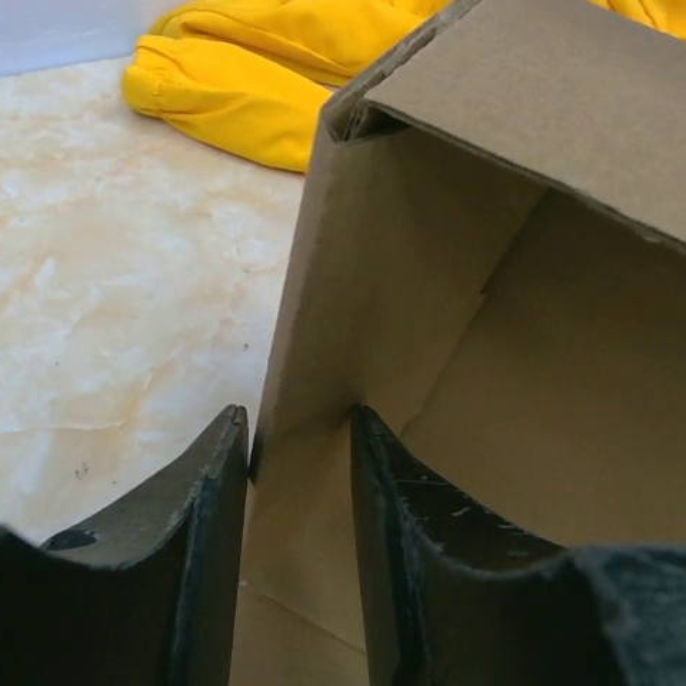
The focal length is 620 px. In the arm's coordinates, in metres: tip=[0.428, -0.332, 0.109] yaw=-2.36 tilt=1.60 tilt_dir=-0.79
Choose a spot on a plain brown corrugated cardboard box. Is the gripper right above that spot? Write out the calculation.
Plain brown corrugated cardboard box: at (589, 289)
Going straight down, the gripper lands at: (298, 423)
Gap right in the image ≈ 0.073 m
Gap up in the image ≈ 0.033 m
Image right, in the arm's axes = (cos(yaw), sin(yaw)) = (cos(-2.36), sin(-2.36)) = (-0.710, -0.704)
Image up, in the arm's axes = (-sin(yaw), cos(yaw)) = (0.704, -0.710)
Move = gap right · image right + gap up · image up = 0.073 · (-0.710, -0.704) + 0.033 · (0.704, -0.710) = (-0.029, -0.075) m
New position = tip + move = (0.428, -0.332) + (-0.029, -0.075) = (0.399, -0.407) m
Length of the move = √((-0.029)² + (-0.075)²) = 0.080 m
Lined up (within 0.02 m)? 0.080 ≥ 0.02, so no
